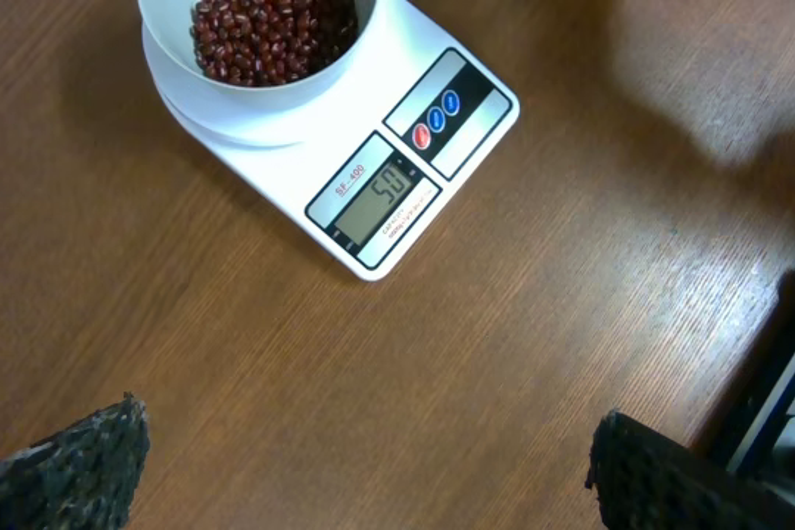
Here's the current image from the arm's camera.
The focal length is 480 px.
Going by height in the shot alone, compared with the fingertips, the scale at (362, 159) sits higher.
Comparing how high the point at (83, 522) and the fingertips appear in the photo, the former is lower.
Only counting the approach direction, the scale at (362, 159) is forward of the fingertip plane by 8.6 inches.
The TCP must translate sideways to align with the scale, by 0.3 inches left.
